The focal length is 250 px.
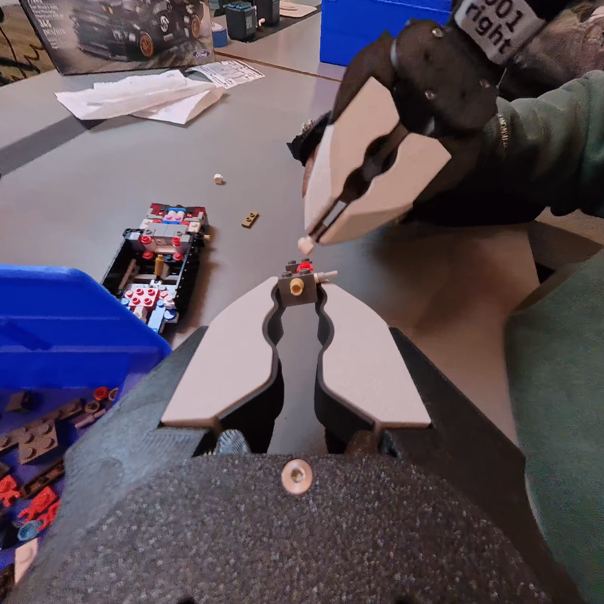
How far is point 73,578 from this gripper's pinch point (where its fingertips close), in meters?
0.122

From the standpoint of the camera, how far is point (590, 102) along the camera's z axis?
0.240 m

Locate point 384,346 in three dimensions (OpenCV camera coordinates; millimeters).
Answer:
(28, 15, 86)

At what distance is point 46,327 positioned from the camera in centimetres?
11.2

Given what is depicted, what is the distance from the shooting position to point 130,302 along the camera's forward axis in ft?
0.593

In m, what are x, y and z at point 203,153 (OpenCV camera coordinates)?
(-0.128, -0.192, 0.328)

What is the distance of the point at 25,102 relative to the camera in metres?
0.362

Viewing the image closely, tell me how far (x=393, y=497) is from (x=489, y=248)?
12.10 inches

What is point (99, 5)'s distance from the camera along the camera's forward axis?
380 millimetres

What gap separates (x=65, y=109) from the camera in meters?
0.361

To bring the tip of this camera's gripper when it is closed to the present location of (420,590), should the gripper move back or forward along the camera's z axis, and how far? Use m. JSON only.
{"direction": "back", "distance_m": 0.106}

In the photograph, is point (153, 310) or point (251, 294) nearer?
point (251, 294)

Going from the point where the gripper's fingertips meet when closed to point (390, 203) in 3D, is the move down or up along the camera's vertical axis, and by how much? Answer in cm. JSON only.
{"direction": "up", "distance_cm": 4.3}

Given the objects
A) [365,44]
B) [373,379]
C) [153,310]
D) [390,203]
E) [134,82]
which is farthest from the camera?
[365,44]

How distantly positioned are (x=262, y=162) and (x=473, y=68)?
0.238 metres

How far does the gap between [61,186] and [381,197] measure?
1.095 ft

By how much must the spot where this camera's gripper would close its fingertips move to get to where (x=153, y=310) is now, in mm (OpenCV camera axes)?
(-106, 16, 39)

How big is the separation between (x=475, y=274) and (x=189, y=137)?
1.292 feet

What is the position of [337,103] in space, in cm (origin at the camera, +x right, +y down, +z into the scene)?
(1.9, -10.5, 13.4)

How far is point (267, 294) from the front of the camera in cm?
11.1

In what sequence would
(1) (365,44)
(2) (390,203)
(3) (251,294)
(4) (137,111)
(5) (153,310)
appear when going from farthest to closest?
(1) (365,44)
(4) (137,111)
(5) (153,310)
(2) (390,203)
(3) (251,294)

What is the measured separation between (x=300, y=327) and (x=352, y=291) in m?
0.060

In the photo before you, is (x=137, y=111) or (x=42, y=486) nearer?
(x=42, y=486)

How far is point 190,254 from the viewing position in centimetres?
20.2

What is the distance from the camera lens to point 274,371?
76 mm

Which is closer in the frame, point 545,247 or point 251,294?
point 251,294

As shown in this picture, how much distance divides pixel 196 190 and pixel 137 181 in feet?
0.217
